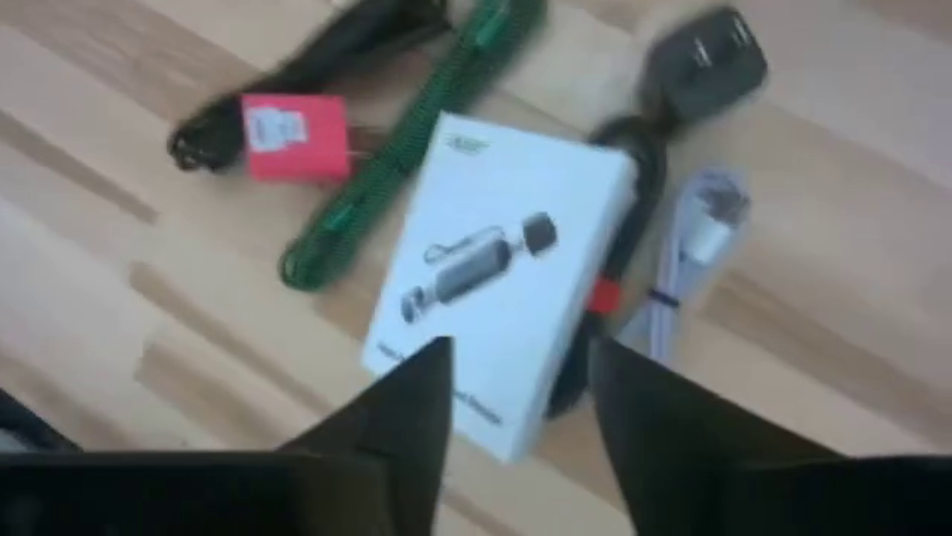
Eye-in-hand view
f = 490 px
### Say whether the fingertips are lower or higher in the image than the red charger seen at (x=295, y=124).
Lower

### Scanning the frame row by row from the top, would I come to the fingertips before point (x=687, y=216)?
No

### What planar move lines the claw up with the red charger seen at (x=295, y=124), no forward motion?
Left: 0.08 m and up: 0.04 m

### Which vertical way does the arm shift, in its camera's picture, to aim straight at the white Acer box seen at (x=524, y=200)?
Up

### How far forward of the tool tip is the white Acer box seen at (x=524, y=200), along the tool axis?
0.08 m

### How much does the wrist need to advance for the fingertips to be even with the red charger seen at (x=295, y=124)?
0.10 m

